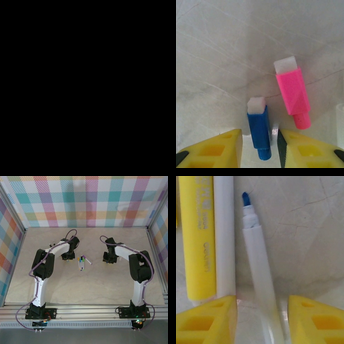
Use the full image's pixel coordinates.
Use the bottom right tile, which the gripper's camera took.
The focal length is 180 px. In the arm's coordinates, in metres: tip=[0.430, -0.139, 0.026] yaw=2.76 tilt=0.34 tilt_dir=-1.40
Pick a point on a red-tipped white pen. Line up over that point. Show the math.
Red-tipped white pen: pixel (224, 218)
Spot straight below the gripper: (263, 301)
Gap right in the picture ≈ -0.017 m
Gap up in the picture ≈ 0.045 m
Picture right, in the arm's axes = (cos(yaw), sin(yaw)) = (cos(2.76), sin(2.76)) = (-0.928, 0.372)
Picture up, in the arm's axes = (-sin(yaw), cos(yaw)) = (-0.372, -0.928)
Move = gap right × picture right + gap up × picture up = -0.017 × (-0.928, 0.372) + 0.045 × (-0.372, -0.928) = (-0.001, -0.048) m
New position = tip + move = (0.430, -0.139) + (-0.001, -0.048) = (0.429, -0.187) m
Distance to move = √((-0.001)² + (-0.048)²) = 0.048 m
Lined up already (within 0.02 m)? 0.048 ≥ 0.02, so no
